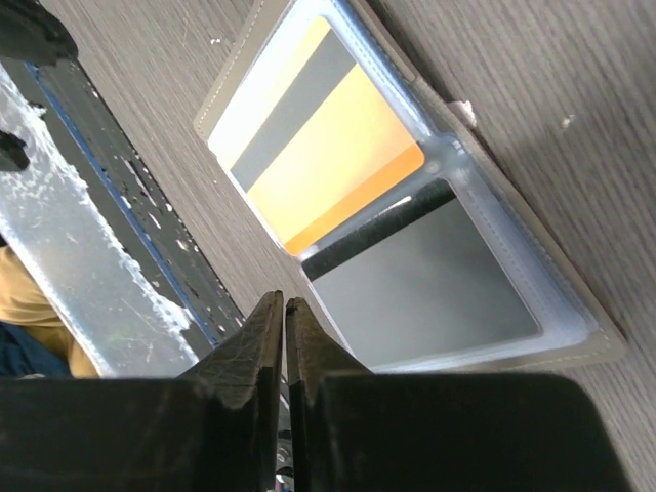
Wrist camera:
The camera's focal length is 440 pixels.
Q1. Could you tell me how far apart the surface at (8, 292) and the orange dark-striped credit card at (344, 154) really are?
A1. 79.3 centimetres

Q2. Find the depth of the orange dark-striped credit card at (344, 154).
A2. 14.8 centimetres

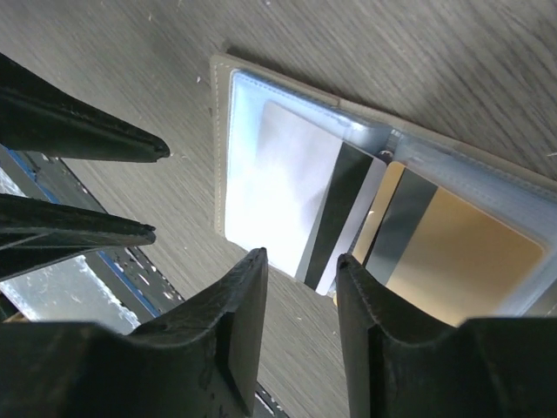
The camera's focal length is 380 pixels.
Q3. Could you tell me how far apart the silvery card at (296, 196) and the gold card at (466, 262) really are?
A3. 7.2 centimetres

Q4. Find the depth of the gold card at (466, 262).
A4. 12.0 centimetres

